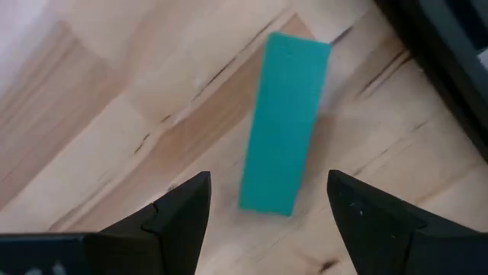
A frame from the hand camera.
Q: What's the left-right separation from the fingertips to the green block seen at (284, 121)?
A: Right: 0.4 cm
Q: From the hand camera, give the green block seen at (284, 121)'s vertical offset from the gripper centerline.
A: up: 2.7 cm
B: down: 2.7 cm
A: A
